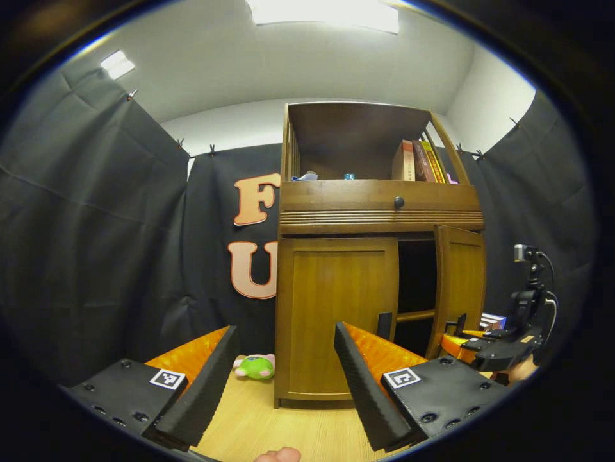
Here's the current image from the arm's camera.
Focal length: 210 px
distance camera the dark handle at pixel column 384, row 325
38.8 cm.
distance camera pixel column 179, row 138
110.1 cm.
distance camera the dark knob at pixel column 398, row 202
44.7 cm.
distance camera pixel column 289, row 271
45.2 cm.
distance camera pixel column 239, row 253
96.2 cm.
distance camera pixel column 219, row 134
189.6 cm.
